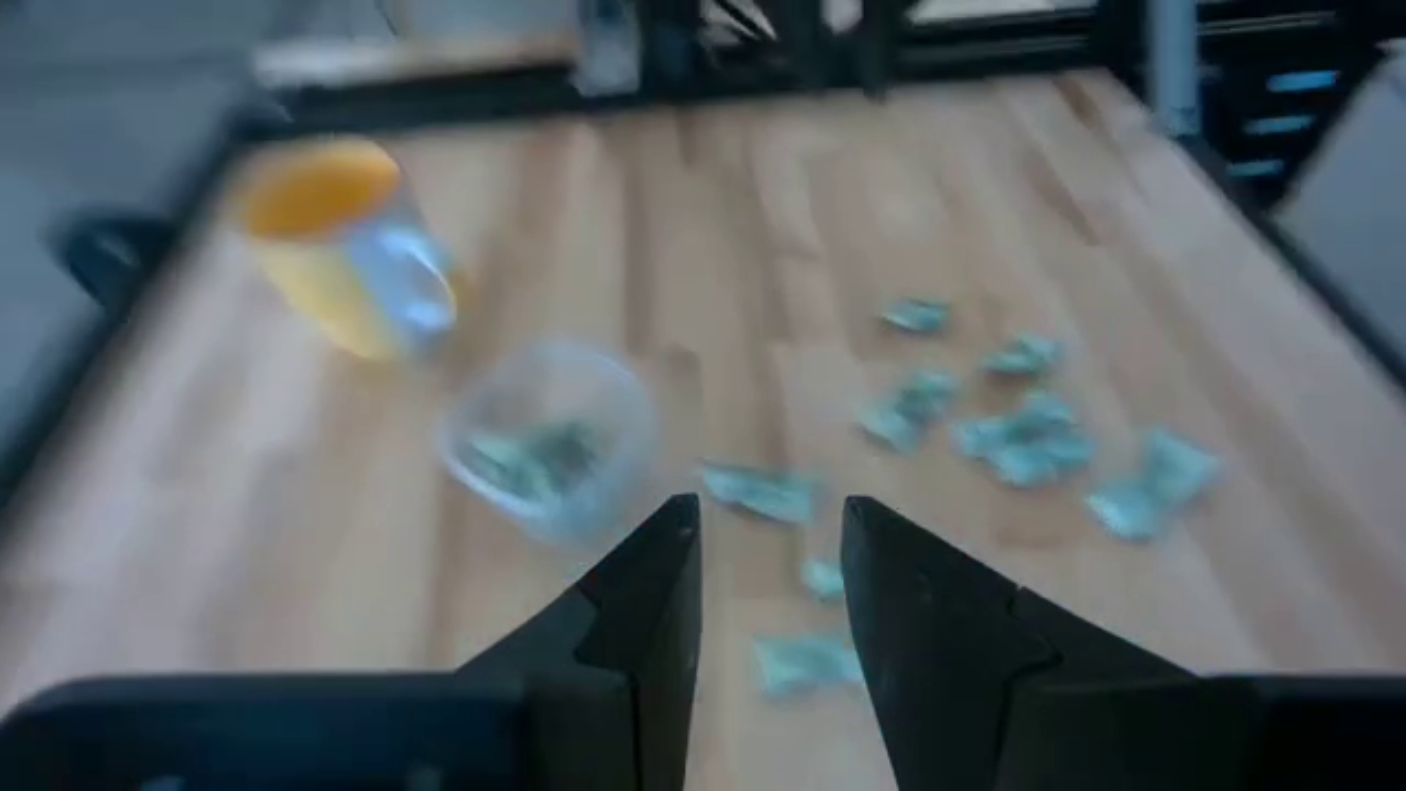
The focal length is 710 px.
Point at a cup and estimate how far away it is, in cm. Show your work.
Position in the image: (348, 255)
Endpoints: (295, 149), (400, 354)
Span in the image = sqrt((400 - 295)**2 + (354 - 149)**2) = 230 px
Physical span ~ 12.2 cm
Distance = focal length * physical span / span in the image = 710 * 12.2 / 230 = 37.7 cm
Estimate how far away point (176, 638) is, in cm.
32.2
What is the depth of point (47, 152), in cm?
207.9
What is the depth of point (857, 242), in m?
0.465
